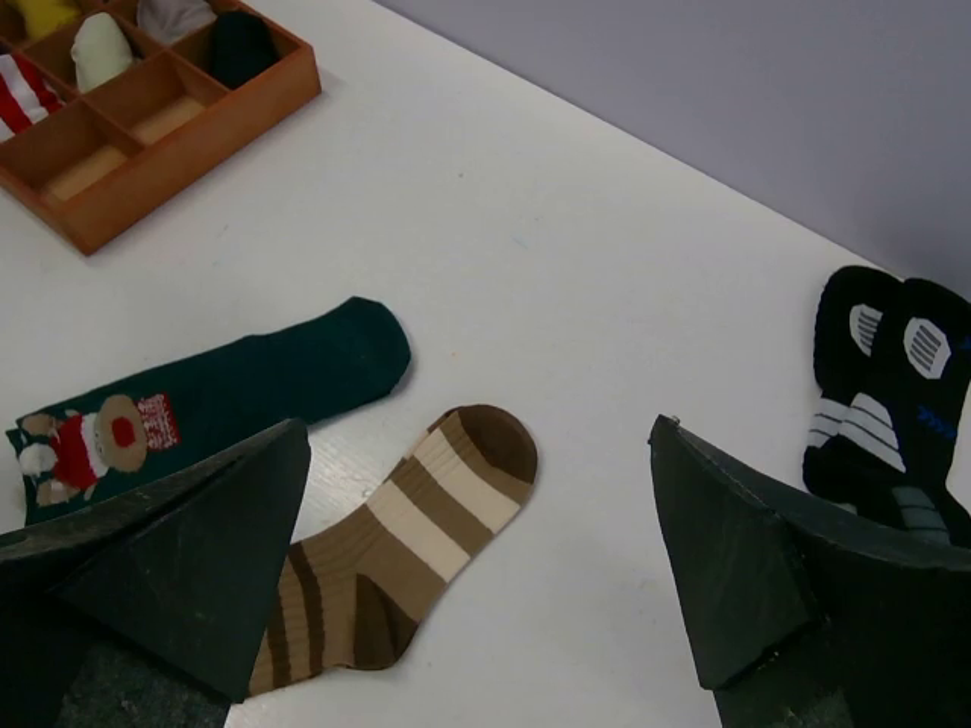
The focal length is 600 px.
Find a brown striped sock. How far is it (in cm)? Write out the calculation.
Pixel: (361, 583)
Edges: (276, 688), (500, 410)
Apparent size = √((500 − 276)² + (688 − 410)²) = 357 px
Physical size ≈ 21.7 cm
Distance = focal length × physical size ÷ apparent size = 600 × 21.7 ÷ 357 = 36.5 cm
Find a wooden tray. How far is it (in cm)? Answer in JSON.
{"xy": [129, 143], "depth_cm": 48.6}
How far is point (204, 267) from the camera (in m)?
0.47
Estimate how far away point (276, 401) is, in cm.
42.1
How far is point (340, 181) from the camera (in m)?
0.53
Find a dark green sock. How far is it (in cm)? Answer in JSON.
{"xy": [129, 433], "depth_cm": 39.8}
